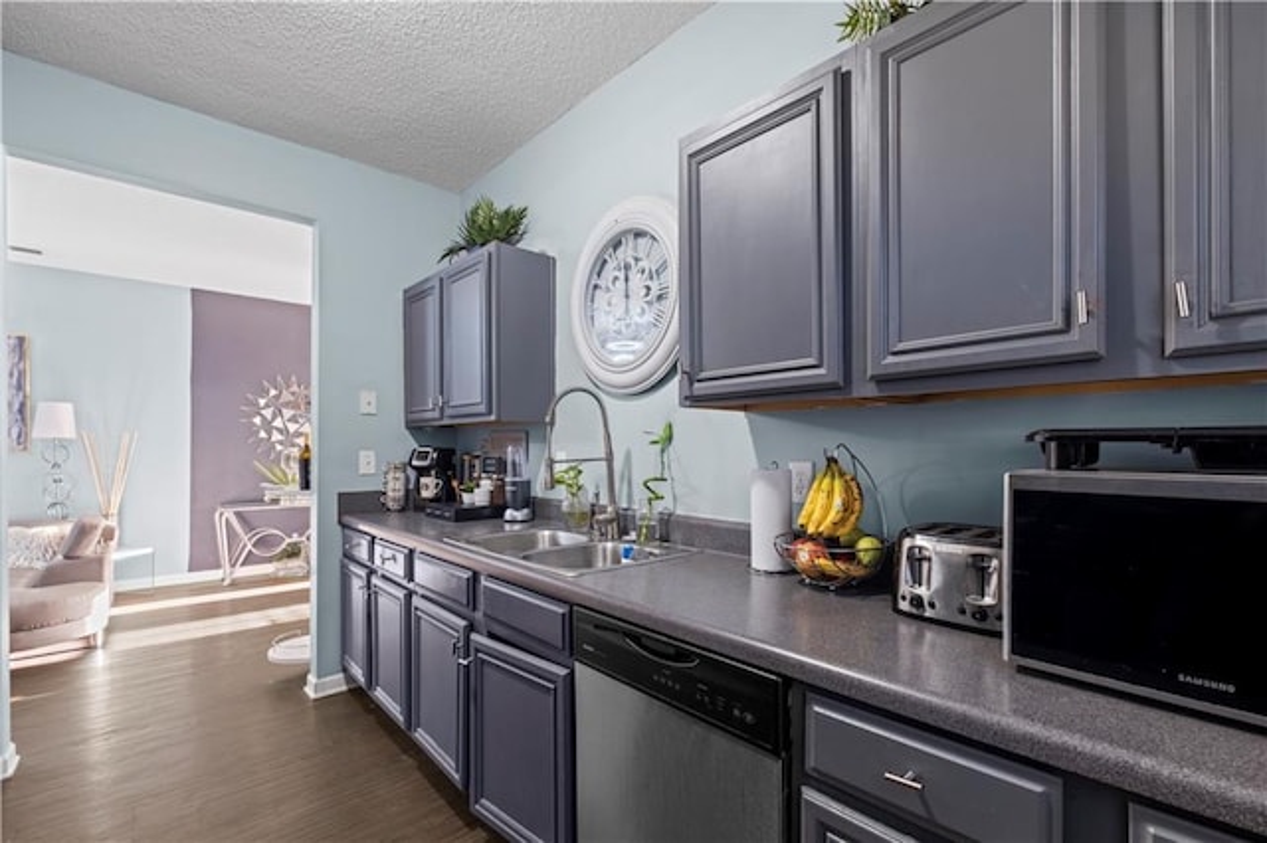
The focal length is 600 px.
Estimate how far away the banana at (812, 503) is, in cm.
145.1
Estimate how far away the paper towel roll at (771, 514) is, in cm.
157.1
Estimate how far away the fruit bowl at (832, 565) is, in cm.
133.6
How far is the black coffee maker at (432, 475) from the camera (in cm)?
313.9
